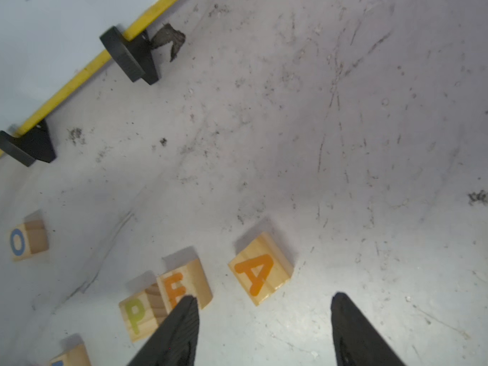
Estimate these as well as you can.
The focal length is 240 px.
To move the whiteboard @ column 17, row 19 to the centre of the picture, should it be slid left or right?
Answer: right
Suppose you stand behind the camera facing the same way. Which shoulder, left or right, is the whiteboard @ column 17, row 19 farther from?
Answer: right
